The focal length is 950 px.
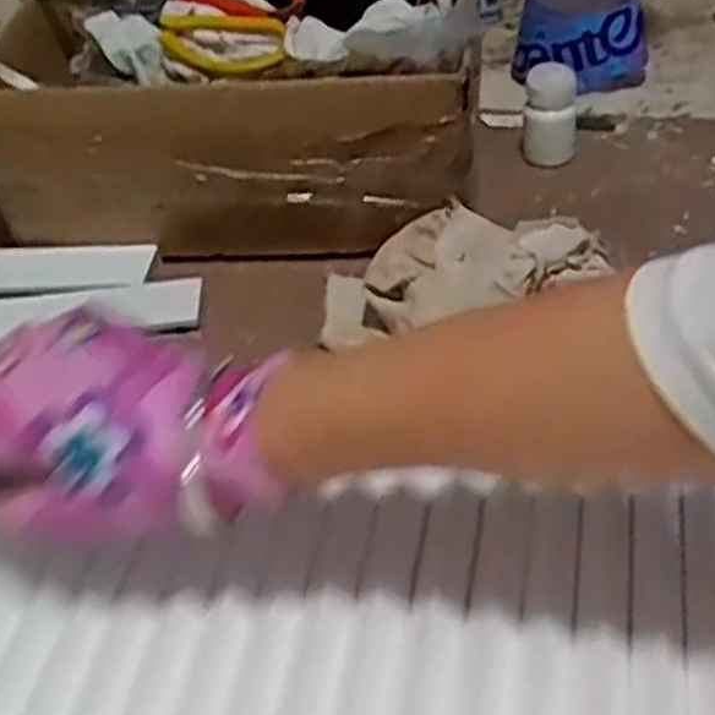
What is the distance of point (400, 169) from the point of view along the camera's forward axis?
580mm

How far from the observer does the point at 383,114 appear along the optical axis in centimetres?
55.4

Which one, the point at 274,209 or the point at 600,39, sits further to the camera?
the point at 600,39

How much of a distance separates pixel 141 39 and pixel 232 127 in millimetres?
168

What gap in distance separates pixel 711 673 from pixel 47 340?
0.974 feet

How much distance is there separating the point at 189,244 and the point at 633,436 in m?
0.385

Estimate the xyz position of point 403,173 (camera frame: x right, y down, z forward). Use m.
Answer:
(0.028, -0.114, 0.582)

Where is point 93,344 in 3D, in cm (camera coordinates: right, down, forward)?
(-11.0, -0.6, 40.2)

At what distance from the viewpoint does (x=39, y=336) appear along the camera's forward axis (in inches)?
15.92

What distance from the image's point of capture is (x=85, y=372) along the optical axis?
0.387 m

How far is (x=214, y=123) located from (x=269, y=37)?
0.446 feet

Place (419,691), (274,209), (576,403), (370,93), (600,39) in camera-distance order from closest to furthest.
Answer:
(576,403), (419,691), (370,93), (274,209), (600,39)

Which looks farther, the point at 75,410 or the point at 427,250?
the point at 427,250

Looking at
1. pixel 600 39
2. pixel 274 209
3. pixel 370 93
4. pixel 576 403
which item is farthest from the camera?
pixel 600 39

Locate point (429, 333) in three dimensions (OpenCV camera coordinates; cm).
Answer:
(2.6, -0.9, 34.0)

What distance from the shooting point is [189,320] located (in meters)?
0.578

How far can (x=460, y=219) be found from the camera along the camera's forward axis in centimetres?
54.8

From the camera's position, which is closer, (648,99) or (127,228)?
(127,228)

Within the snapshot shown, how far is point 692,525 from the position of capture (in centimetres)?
39.5

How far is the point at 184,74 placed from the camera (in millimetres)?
665

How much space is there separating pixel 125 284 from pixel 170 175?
0.076 metres

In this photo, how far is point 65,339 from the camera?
15.82 inches

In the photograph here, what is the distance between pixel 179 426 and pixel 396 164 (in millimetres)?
277
